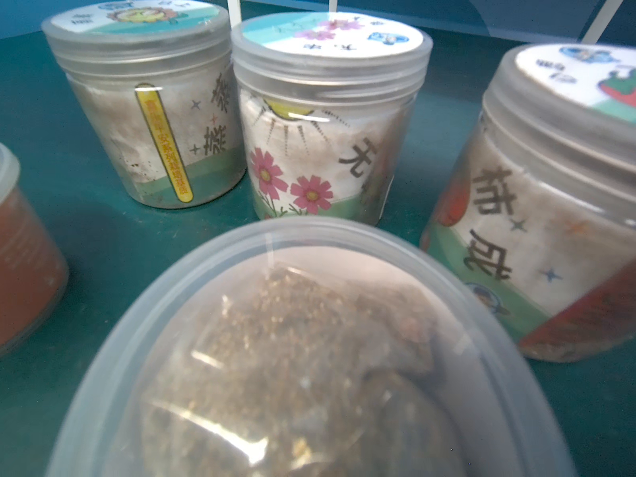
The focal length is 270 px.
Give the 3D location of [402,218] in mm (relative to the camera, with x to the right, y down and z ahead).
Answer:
(54, -13, 177)

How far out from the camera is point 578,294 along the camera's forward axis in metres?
0.100

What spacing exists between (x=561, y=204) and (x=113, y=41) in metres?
0.181

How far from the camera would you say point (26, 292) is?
100mm

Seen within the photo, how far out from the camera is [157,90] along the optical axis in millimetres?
120

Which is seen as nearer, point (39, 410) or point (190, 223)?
point (39, 410)

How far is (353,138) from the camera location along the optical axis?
0.371 feet

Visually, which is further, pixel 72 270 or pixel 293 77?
pixel 72 270

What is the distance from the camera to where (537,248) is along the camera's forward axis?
9.8cm

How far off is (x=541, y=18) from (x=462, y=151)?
506 mm

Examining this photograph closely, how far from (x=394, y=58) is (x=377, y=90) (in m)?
0.014

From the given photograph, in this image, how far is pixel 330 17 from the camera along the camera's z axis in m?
0.141

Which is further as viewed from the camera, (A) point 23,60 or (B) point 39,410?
(A) point 23,60

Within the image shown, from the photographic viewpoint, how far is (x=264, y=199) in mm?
146

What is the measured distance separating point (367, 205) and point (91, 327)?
5.56 inches

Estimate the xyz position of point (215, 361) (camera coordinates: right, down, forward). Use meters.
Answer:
(-0.028, 0.031, 0.071)

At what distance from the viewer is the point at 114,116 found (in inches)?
4.96

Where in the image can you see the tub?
(308, 351)
